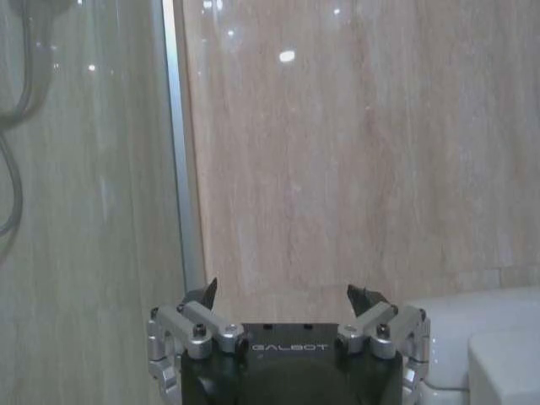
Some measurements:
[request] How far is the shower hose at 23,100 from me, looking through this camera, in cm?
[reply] About 59.4 centimetres.
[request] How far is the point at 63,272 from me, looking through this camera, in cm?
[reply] About 57.0 centimetres.
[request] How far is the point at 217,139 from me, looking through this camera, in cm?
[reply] About 55.5 centimetres.
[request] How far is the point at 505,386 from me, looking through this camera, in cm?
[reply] About 25.3 centimetres.
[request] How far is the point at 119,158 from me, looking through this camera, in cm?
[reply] About 58.2 centimetres.
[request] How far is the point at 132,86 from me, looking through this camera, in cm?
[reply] About 56.7 centimetres.
